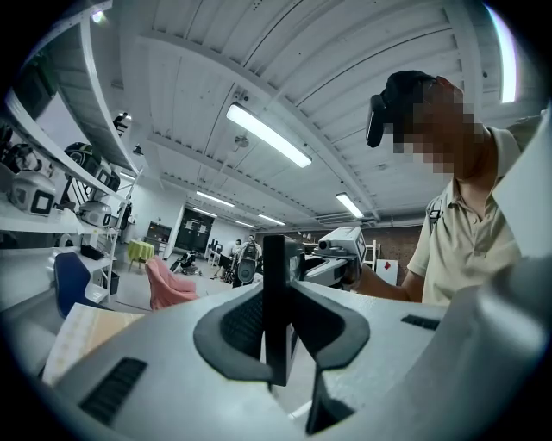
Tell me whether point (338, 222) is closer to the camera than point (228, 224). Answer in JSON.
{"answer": true}
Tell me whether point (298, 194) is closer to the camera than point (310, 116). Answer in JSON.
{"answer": false}
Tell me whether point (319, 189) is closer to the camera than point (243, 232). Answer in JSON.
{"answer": true}
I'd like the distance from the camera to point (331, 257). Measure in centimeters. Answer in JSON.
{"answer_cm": 25}
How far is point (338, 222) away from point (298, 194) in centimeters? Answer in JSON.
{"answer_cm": 154}
